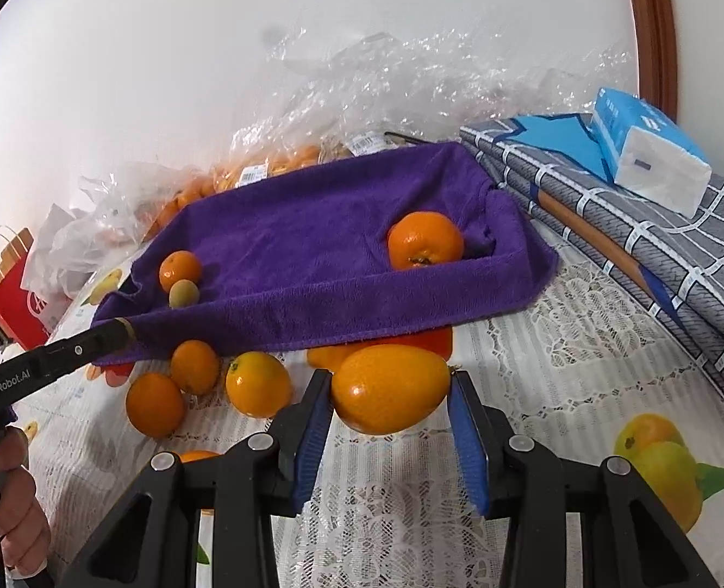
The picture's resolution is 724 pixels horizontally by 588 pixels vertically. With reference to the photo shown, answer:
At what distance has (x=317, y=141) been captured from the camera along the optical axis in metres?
0.411

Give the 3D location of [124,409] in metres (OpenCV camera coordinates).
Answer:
(-0.177, 0.083, 0.190)

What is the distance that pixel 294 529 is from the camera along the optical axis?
0.115 metres

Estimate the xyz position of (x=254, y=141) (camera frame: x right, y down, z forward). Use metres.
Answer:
(-0.161, -0.221, 0.435)

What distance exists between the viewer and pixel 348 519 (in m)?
0.115

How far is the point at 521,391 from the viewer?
13.8cm

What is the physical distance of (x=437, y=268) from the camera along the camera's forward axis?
6.39 inches

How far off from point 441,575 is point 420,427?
0.224 ft

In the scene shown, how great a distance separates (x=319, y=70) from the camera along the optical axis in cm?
39.6

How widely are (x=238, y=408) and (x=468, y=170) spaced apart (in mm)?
237

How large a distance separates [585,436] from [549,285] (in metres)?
0.098

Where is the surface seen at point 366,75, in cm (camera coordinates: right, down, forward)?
(0.0, -29.4, 38.3)

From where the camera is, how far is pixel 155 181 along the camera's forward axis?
385mm

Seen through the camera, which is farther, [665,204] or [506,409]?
[665,204]

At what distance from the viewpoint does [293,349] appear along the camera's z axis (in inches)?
7.64

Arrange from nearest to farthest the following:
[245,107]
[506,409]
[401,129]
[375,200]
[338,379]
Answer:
[338,379] → [506,409] → [375,200] → [401,129] → [245,107]

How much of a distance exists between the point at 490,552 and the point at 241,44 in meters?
0.603

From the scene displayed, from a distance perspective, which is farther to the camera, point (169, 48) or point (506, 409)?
point (169, 48)

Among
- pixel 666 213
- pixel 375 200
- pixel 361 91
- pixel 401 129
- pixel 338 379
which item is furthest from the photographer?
pixel 361 91

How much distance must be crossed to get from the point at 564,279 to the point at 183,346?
0.781 ft

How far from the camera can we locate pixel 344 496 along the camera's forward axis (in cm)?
12.3

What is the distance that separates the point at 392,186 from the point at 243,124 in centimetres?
30.1
